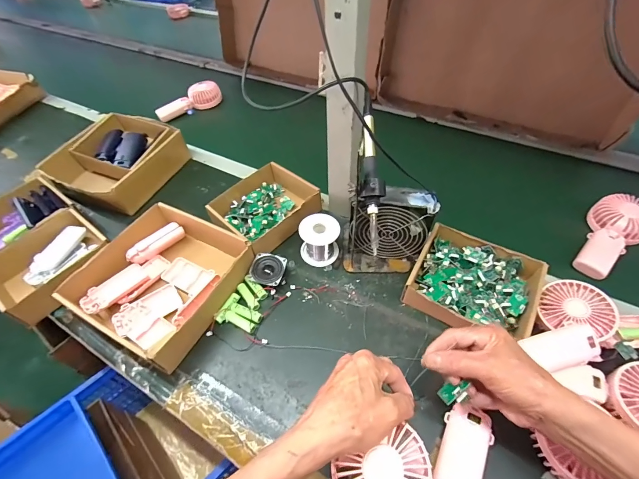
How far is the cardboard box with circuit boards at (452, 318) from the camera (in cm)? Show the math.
Opposite edges: (413, 266), (537, 312)
Real size ~ 19.9 cm
Size in the image = sqrt((537 - 413)**2 + (312 - 266)**2) = 132 px
Focal length ~ 320 px
Distance = focal length * real size / size in the image = 320 * 19.9 / 132 = 48.2 cm
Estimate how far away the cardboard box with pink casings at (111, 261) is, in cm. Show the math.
Opposite edges: (204, 220), (118, 343)
Real size ~ 23.9 cm
Size in the image = sqrt((204 - 118)**2 + (343 - 220)**2) = 150 px
Distance = focal length * real size / size in the image = 320 * 23.9 / 150 = 51.0 cm
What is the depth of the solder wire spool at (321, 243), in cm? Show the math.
Opposite edges: (319, 213), (319, 267)
Real size ~ 9.1 cm
Size in the image = 267 - 213 = 54 px
Distance = focal length * real size / size in the image = 320 * 9.1 / 54 = 53.9 cm
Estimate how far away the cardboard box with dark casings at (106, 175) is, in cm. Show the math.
Opposite edges: (80, 199), (158, 121)
Real size ~ 23.6 cm
Size in the image = sqrt((158 - 80)**2 + (199 - 121)**2) = 110 px
Distance = focal length * real size / size in the image = 320 * 23.6 / 110 = 68.7 cm
